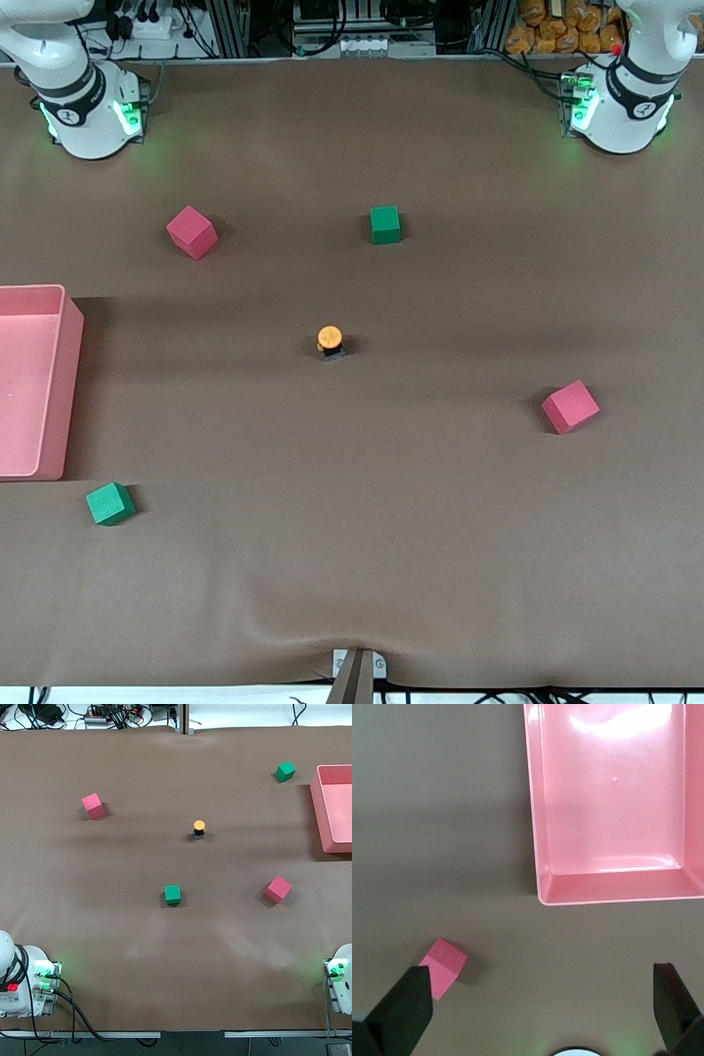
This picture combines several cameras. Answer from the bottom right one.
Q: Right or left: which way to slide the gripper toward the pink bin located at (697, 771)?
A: I'd say right.
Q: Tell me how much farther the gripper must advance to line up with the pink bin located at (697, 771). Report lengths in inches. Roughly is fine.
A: Approximately 15 inches.
